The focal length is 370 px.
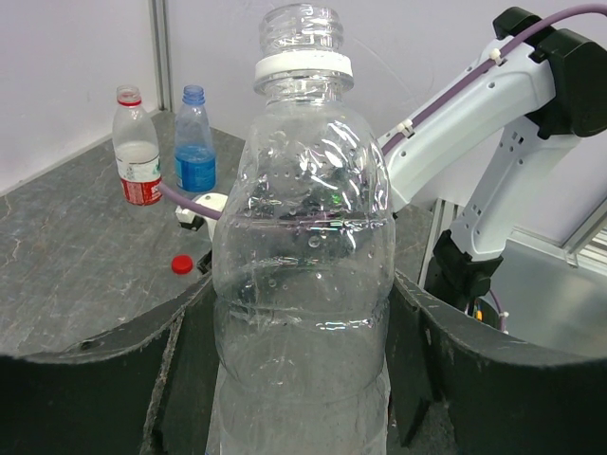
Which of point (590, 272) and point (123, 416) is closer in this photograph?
point (123, 416)

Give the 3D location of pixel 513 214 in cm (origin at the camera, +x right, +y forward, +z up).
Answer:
(25.6, 46.2, 1.8)

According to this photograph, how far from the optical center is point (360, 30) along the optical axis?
27.87 inches

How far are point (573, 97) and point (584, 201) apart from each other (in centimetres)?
54.3

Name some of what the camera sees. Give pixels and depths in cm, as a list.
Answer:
- uncapped bottle [302, 237]: 9.6 cm

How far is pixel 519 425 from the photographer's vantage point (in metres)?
0.056

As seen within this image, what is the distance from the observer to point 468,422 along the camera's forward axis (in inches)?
2.67

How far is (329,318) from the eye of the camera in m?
0.100

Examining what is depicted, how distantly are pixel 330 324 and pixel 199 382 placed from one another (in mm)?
42

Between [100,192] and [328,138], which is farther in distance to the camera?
[100,192]

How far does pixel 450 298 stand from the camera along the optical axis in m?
0.566

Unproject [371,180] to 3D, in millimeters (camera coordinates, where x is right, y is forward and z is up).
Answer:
(18, 108, 14)

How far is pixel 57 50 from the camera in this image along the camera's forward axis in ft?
2.155

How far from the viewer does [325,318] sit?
0.328 feet

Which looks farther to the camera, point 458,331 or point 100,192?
point 100,192

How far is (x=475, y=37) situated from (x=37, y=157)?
2.734ft

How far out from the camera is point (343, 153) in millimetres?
104

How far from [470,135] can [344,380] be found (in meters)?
0.314
